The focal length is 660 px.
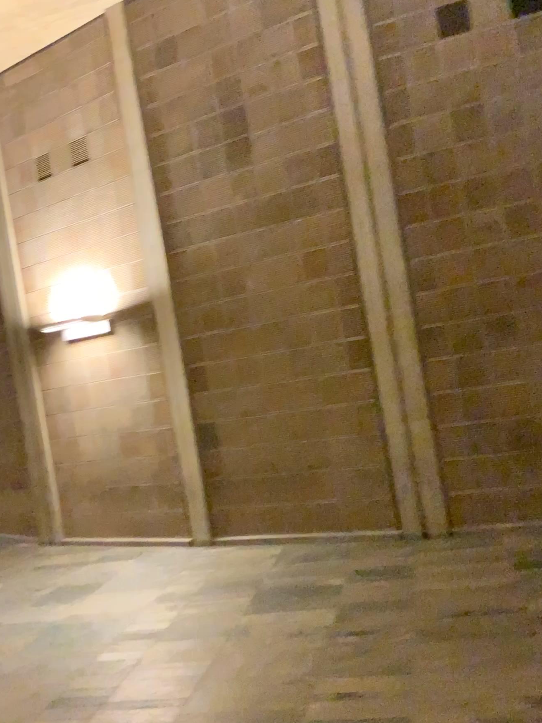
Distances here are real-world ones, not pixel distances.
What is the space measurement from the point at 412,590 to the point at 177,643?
142 centimetres

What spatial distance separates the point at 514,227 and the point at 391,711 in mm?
3355

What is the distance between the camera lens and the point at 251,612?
13.2 feet

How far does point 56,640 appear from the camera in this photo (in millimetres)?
4077

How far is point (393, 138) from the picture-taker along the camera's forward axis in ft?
16.2

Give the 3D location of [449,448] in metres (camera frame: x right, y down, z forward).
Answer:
(1.34, 0.65, 4.91)

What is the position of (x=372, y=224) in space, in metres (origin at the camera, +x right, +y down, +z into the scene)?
(0.77, -1.03, 4.97)

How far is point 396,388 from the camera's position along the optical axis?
4.98 meters

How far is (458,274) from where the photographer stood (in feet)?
15.8

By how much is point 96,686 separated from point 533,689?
2099mm

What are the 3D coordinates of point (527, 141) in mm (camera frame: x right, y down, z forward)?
(1810, -1556, 4631)

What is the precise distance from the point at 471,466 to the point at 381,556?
944 millimetres

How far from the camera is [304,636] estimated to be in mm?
3554

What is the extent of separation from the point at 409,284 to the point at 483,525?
6.14ft

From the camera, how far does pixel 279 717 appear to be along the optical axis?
2787 millimetres

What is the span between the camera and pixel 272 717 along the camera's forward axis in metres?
2.79

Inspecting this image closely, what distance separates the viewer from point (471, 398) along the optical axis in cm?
484

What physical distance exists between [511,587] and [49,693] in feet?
8.43
